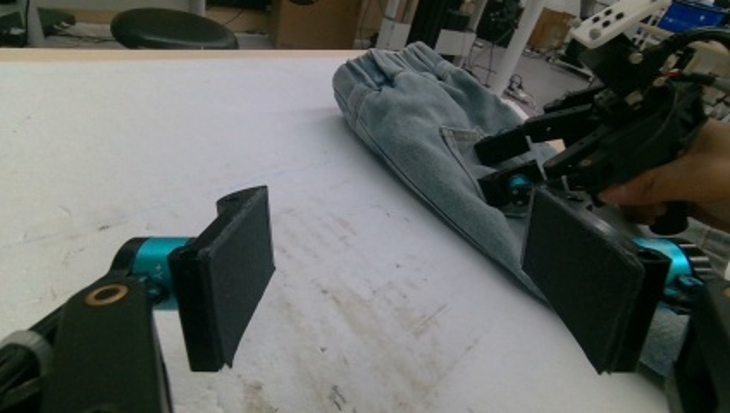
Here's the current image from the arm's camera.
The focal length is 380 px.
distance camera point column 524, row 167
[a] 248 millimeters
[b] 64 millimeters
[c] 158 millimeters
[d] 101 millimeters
[a] 248 millimeters
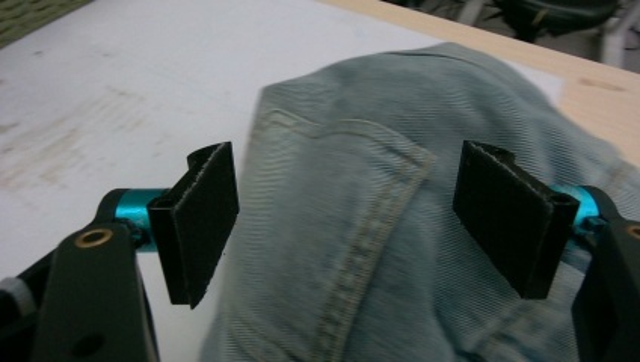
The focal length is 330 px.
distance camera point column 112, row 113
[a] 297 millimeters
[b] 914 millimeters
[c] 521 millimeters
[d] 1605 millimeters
[a] 297 millimeters
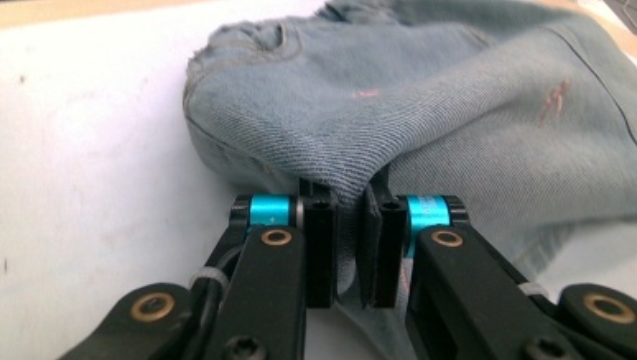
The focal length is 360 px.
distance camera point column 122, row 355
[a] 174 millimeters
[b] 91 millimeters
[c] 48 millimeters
[c] 48 millimeters
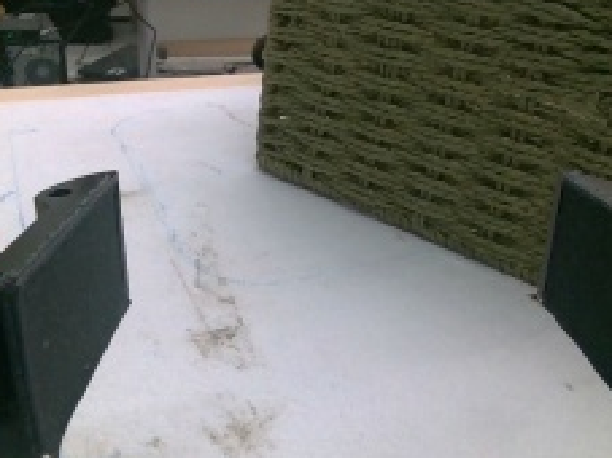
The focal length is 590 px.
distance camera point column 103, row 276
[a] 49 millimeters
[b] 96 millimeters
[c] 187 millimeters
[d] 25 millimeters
[b] 96 millimeters
